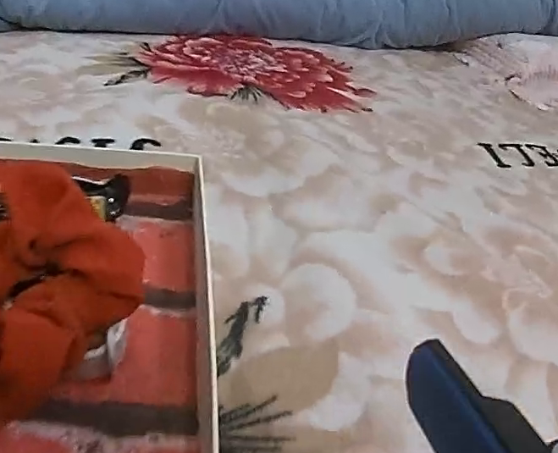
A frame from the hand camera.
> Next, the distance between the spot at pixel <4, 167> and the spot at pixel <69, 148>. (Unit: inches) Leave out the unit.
1.9
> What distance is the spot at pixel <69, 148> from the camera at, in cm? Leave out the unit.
31.3
